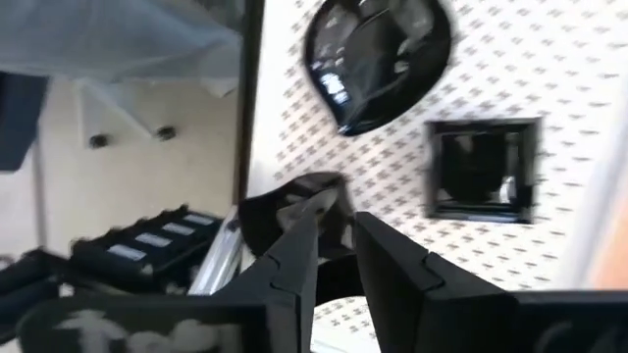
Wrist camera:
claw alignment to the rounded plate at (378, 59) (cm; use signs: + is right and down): (+2.8, -5.3)
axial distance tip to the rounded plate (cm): 10.3
